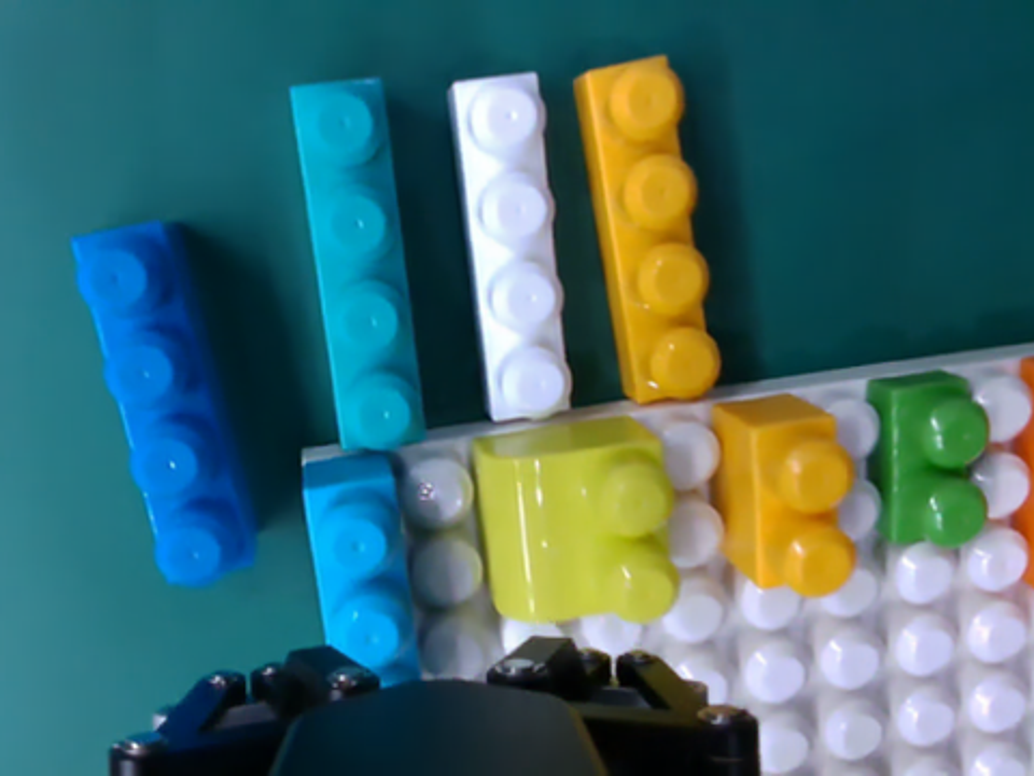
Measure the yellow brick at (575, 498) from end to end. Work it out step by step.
True size ≈ 6.8 cm
Endpoints: (569, 424), (586, 615)
Apparent size = √((586 − 569)² + (615 − 424)²) = 192 px
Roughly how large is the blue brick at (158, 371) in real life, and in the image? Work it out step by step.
True size ≈ 11.9 cm
Endpoints: (121, 228), (213, 578)
Apparent size = √((213 − 121)² + (578 − 228)²) = 362 px
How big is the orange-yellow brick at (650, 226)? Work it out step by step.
True size ≈ 12.1 cm
Endpoints: (624, 66), (678, 398)
Apparent size = √((678 − 624)² + (398 − 66)²) = 336 px
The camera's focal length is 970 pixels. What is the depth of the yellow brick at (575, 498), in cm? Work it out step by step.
Distance from the camera = focal length × true size / apparent size = 970 × 6.8 / 192 = 34.4 cm
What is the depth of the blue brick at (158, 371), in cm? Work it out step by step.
Distance from the camera = focal length × true size / apparent size = 970 × 11.9 / 362 = 31.9 cm
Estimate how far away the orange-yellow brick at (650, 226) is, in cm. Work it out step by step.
Distance from the camera = focal length × true size / apparent size = 970 × 12.1 / 336 = 34.9 cm
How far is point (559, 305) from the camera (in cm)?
34.8
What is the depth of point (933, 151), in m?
0.40
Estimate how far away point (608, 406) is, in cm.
38.7
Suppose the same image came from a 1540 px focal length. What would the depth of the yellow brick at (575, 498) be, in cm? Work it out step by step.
Distance from the camera = focal length × true size / apparent size = 1540 × 6.8 / 192 = 54.5 cm
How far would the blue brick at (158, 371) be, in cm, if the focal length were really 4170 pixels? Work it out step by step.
Distance from the camera = focal length × true size / apparent size = 4170 × 11.9 / 362 = 137.1 cm
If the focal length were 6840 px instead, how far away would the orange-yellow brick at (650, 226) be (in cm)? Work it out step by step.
Distance from the camera = focal length × true size / apparent size = 6840 × 12.1 / 336 = 246.3 cm
